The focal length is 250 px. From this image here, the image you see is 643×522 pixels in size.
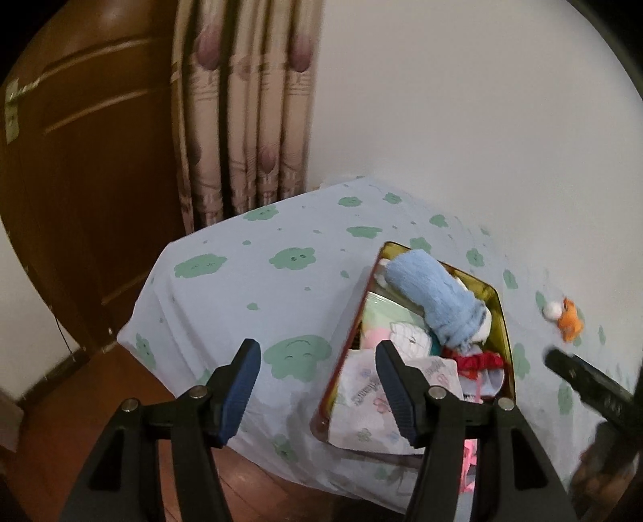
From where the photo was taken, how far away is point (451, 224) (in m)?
0.506

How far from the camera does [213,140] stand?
53.4 cm

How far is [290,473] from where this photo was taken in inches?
8.66

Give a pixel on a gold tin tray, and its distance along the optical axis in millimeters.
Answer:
(500, 323), 232 millimeters

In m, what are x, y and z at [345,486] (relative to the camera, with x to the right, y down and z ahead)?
(0.025, 0.179, 0.152)

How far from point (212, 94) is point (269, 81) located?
17.8 cm

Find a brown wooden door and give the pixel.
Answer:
(80, 180)

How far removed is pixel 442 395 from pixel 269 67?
0.778m

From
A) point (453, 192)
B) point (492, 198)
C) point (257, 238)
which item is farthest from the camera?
point (453, 192)

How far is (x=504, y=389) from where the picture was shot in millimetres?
171

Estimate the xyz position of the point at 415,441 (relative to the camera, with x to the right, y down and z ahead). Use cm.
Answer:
(3.1, 5.1, 6.0)

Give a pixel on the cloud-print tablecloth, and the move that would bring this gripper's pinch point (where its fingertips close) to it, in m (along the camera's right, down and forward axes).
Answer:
(241,289), offset (-0.086, -0.021, 0.143)

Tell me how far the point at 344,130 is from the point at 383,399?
0.725 metres

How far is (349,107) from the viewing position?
23.29 inches

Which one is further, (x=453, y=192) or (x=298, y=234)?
(x=453, y=192)

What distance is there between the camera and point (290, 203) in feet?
1.476

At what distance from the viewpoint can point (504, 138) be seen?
1.220ft

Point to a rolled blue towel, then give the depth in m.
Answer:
(432,295), 0.212 m

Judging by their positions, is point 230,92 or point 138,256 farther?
point 138,256

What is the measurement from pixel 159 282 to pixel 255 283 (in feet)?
0.458

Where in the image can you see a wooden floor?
(60, 433)

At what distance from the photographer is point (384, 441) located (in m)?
0.119
